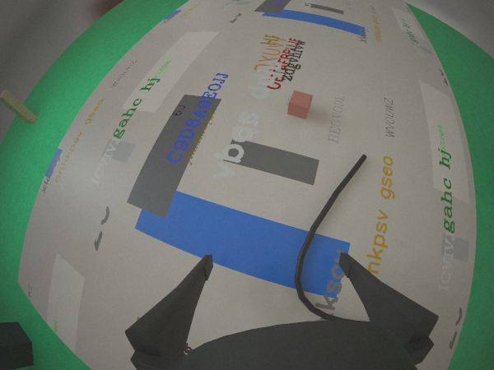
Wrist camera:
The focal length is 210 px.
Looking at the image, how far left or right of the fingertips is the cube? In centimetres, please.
With respect to the gripper tips, the lateral displacement of the cube is 2.5 centimeters to the right.
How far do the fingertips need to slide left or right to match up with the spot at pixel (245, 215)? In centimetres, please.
The side-to-side move that centers the gripper on the spot at pixel (245, 215) is 2.4 centimeters to the left.
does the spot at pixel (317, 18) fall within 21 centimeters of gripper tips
Nope.
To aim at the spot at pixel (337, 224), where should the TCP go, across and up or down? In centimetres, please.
To point right at the spot at pixel (337, 224), I need to shift 5.3 centimeters to the right and 1.5 centimeters up.
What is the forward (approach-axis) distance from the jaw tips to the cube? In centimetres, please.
Counting only the direction the gripper points, the cube is ahead of the jaw tips by 7.0 centimeters.
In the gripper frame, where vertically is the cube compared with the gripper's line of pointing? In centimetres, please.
In the eye-in-hand camera, the up/down gap between the gripper's aim and the cube is 12.0 centimeters up.
